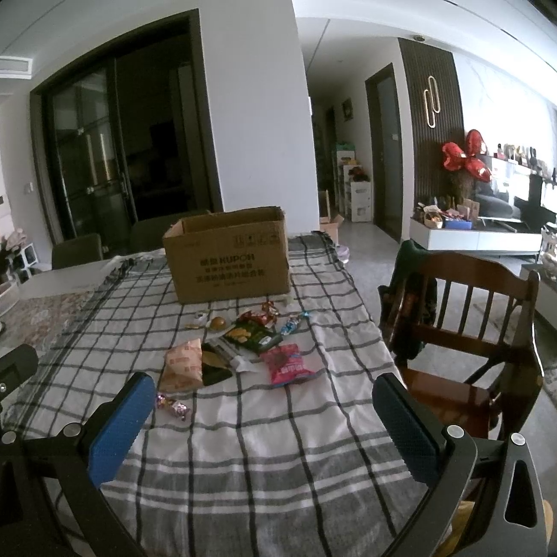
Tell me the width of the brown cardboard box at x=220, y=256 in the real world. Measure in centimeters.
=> About 23.4 cm, judging by the image.
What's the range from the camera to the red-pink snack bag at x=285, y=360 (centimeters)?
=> Around 34.1 cm.
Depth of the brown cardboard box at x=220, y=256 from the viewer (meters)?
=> Looks like 0.491 m.
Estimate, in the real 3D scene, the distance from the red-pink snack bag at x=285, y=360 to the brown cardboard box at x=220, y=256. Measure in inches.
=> Approximately 9.6 in.
